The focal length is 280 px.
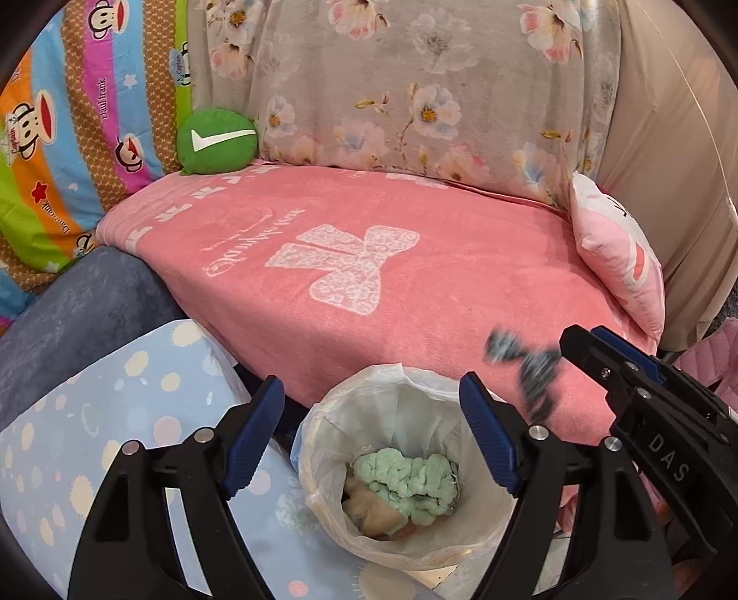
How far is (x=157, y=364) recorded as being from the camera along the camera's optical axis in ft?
1.099

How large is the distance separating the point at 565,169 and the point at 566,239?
226mm

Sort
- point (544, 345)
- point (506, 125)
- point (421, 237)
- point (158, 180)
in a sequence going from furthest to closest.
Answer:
point (158, 180) → point (506, 125) → point (421, 237) → point (544, 345)

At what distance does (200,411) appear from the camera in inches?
11.53

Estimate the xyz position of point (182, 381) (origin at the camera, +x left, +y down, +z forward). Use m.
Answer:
(0.261, 0.115, 0.321)

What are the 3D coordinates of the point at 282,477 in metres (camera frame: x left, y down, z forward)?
(0.092, 0.188, 0.247)

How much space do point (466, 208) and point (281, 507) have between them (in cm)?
73.4

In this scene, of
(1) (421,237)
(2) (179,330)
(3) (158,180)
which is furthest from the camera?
(3) (158,180)

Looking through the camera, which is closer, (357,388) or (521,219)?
(357,388)

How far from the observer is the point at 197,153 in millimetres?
848

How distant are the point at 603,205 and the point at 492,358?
0.506m

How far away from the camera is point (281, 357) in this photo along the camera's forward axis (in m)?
0.449

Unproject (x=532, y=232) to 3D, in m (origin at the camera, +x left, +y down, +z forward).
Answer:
(-0.407, -0.168, 0.613)

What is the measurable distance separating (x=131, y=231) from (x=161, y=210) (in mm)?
123

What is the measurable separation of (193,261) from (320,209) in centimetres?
31.9

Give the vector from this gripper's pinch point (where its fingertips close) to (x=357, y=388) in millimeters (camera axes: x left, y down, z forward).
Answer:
(14, 71, 195)

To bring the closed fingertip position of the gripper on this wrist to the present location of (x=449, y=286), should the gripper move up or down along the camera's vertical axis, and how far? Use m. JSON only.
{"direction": "up", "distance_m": 0.055}

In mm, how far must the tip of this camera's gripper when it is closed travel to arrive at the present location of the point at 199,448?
83

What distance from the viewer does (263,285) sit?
1.374 feet

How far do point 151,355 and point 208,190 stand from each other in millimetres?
615

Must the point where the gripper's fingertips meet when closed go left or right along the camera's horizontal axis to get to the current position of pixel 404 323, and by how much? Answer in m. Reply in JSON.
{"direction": "right", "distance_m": 0.047}

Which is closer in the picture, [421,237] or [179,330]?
[179,330]

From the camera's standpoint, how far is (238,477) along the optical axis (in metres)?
0.068

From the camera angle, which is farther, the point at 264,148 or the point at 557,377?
the point at 264,148

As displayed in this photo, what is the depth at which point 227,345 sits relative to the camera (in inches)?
20.42

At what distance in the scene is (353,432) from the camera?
0.374 meters

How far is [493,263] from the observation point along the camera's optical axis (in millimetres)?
503
